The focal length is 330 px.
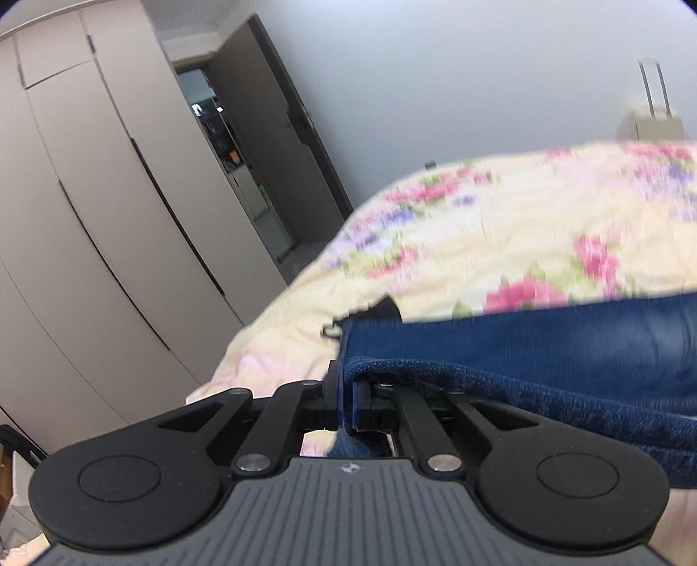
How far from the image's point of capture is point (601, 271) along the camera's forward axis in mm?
397

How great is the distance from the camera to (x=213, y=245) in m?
1.609

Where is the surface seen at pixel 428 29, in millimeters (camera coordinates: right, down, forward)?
(497, -1635, 1494)

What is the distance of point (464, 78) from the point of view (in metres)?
1.621

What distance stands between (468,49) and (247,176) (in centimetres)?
352.7

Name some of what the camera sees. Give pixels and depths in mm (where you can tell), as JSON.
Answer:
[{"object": "open dark doorway", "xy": [244, 166]}, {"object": "floral bedspread", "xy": [501, 244], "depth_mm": 576}, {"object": "suitcase", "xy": [651, 122]}]

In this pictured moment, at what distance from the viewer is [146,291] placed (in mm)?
1302

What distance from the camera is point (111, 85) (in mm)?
1039

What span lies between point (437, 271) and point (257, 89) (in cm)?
226.4

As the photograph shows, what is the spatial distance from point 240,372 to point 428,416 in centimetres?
52.2

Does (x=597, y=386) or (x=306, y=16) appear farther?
(x=306, y=16)

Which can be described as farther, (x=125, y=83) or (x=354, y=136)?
(x=354, y=136)

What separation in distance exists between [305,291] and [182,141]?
1.317m

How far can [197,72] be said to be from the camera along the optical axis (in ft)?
7.504

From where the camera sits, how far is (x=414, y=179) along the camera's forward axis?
3.703 ft

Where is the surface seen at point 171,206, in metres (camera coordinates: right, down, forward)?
(-0.884, -0.422, 1.403)

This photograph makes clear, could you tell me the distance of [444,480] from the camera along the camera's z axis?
0.185 ft

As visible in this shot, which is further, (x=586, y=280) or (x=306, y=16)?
(x=306, y=16)
